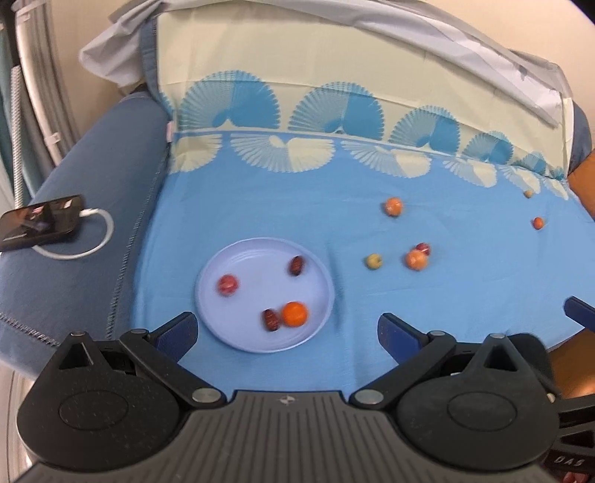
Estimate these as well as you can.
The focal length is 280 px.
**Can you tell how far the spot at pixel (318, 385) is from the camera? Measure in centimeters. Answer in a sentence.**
The distance from the camera to the spot at pixel (318, 385) is 32.9 centimeters.

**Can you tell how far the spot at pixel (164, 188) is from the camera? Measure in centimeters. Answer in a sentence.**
The distance from the camera to the spot at pixel (164, 188) is 55.4 centimeters.

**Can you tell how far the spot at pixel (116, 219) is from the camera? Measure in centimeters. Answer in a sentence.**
The distance from the camera to the spot at pixel (116, 219) is 36.3 centimeters.

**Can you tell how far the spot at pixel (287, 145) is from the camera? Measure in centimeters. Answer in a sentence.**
The distance from the camera to the spot at pixel (287, 145) is 69.0 centimeters.

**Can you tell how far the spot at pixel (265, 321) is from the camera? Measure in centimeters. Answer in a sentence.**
The distance from the camera to the spot at pixel (265, 321) is 37.2 centimeters.

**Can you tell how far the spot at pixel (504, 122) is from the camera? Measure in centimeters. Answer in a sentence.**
The distance from the camera to the spot at pixel (504, 122) is 68.2 centimeters.

